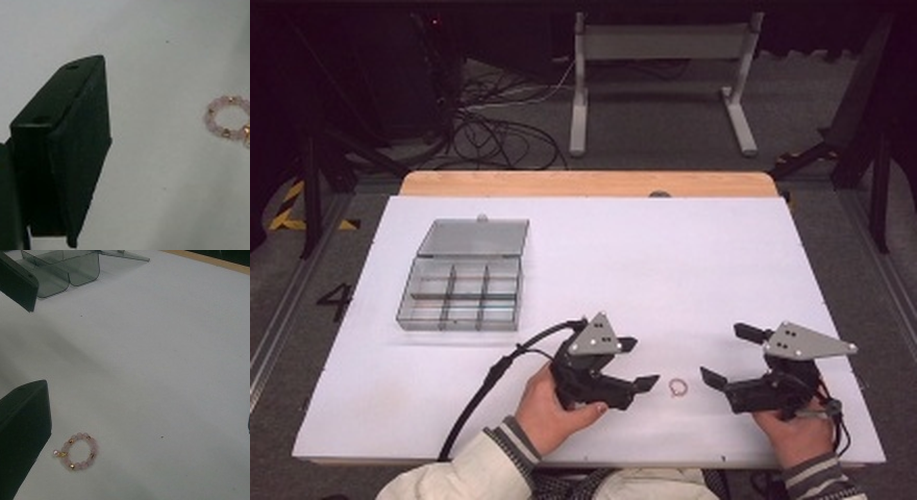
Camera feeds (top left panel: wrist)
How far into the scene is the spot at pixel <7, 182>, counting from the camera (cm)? 7.0 cm
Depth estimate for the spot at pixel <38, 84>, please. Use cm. 20.8 cm
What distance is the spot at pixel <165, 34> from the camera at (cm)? 23.0 cm
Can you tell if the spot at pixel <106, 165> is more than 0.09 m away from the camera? yes
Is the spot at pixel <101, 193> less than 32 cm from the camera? yes
